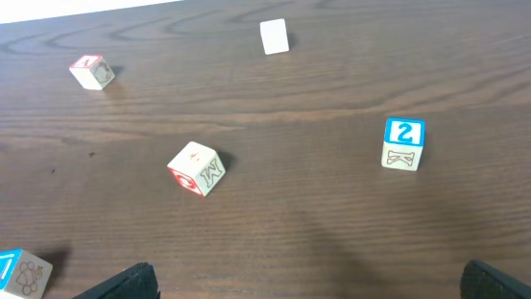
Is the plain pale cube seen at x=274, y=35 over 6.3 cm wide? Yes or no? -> no
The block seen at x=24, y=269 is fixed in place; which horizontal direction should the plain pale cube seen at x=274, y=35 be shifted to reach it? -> left
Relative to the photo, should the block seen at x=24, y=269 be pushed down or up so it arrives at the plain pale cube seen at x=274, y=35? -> up
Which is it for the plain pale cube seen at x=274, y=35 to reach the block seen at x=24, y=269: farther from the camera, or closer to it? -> closer
